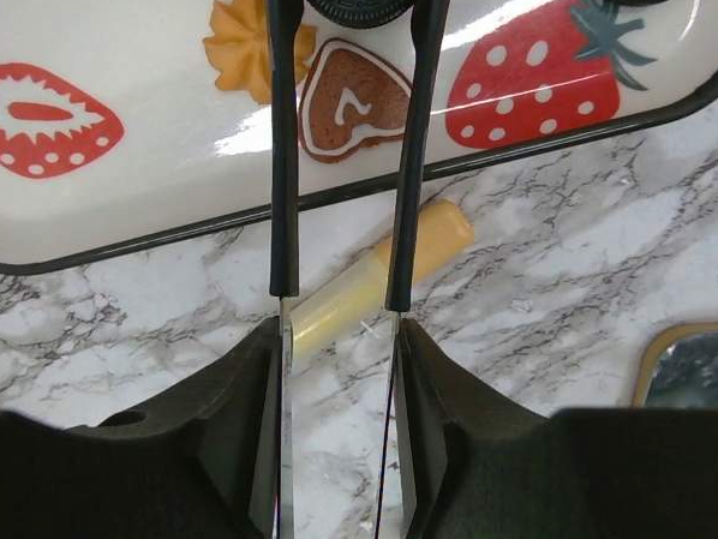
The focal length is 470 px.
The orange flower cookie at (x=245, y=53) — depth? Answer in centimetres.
around 18.0 cm
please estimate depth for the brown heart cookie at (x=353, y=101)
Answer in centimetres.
around 18.4 cm
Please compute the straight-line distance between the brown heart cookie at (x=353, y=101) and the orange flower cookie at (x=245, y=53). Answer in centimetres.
around 4.5 cm
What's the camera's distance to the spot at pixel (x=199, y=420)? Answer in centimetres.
around 7.0 cm
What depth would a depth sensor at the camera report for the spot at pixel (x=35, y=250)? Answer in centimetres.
around 20.7 cm
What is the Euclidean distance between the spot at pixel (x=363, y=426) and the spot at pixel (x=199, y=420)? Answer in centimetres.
around 19.4 cm
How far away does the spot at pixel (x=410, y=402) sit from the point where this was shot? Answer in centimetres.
around 9.8 cm
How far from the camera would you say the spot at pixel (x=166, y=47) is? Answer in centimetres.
around 18.7 cm
